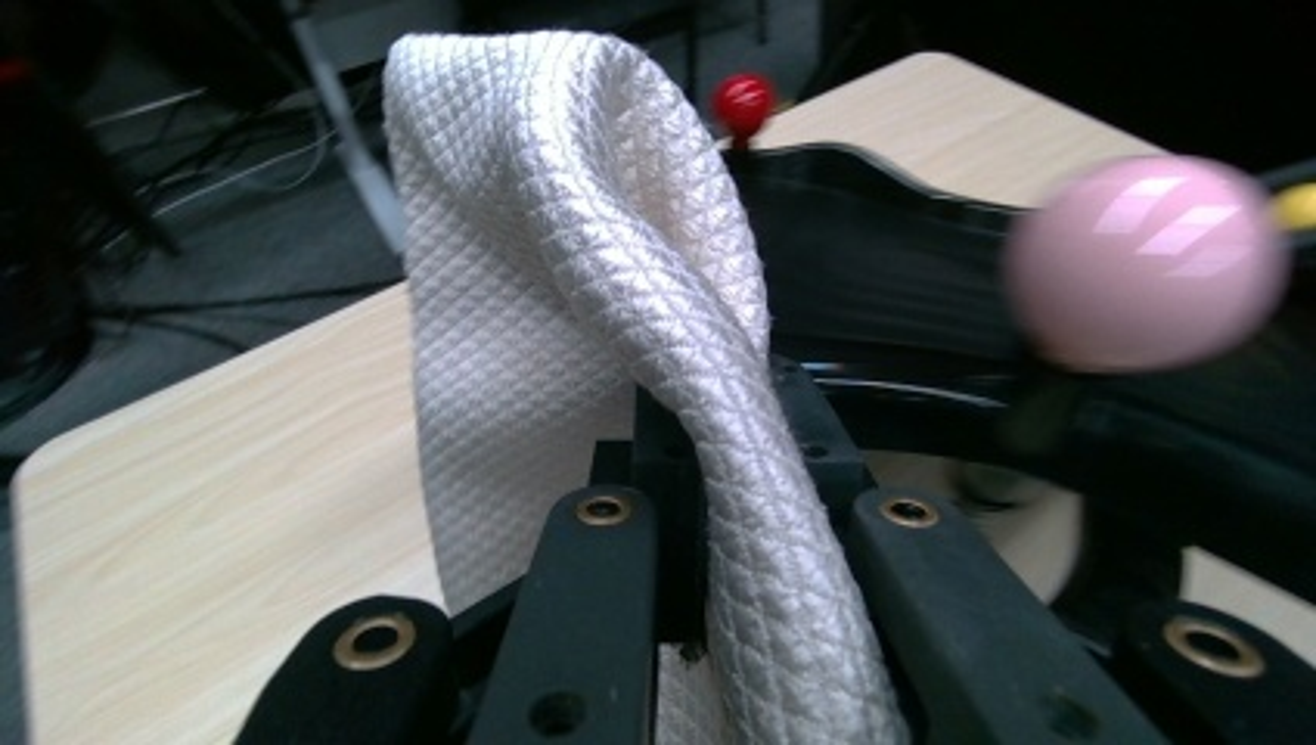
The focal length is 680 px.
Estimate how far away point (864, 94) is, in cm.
61.3
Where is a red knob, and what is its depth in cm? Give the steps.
Location: (743, 103)
Edges: (723, 131), (762, 75)
Size in pixels = √((762 - 723)² + (131 - 75)²) = 68 px
Physical size ≈ 3.3 cm
Depth = focal length × physical size / size in pixels = 680 × 3.3 / 68 = 33.0 cm
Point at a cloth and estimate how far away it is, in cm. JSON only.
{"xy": [575, 246], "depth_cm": 8.3}
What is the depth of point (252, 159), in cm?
170.8
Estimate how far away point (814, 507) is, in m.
0.07
